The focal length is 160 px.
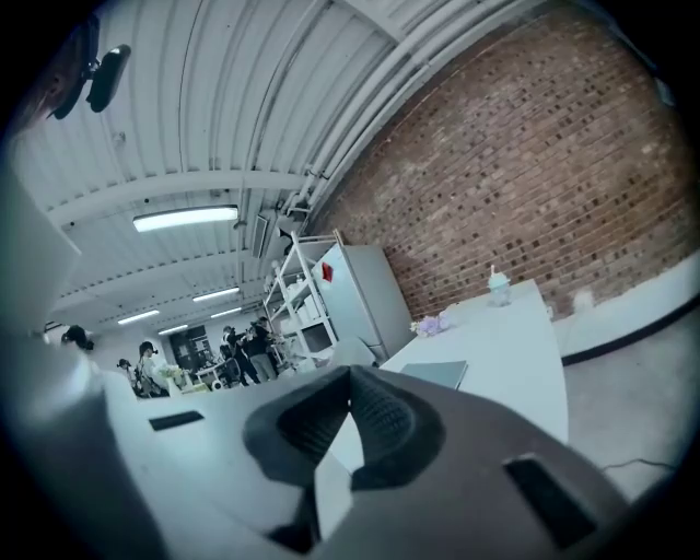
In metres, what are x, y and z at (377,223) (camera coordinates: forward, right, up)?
(1.743, 0.298, 0.640)

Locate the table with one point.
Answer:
(514, 340)

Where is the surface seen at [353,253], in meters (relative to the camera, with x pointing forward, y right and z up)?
(1.400, 0.026, 0.246)

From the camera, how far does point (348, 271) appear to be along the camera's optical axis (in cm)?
130.1

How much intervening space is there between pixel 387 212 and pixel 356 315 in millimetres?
1094

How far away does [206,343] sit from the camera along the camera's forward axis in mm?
3846

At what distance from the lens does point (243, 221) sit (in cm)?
191.6

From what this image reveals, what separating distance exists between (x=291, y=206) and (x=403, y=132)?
1.694 meters

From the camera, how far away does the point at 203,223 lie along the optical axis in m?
1.970

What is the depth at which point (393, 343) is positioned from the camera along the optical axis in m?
1.306

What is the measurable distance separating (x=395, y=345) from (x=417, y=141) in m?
1.839

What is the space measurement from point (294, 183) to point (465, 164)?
2012 millimetres

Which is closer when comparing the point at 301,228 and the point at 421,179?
the point at 421,179

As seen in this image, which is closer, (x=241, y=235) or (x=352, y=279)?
(x=352, y=279)

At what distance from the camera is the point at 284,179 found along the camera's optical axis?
6.282ft

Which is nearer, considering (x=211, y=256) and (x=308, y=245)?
(x=308, y=245)

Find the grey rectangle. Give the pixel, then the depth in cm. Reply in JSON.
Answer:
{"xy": [436, 375], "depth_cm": 41.3}

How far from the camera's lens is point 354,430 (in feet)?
1.120

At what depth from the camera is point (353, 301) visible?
132.5 cm
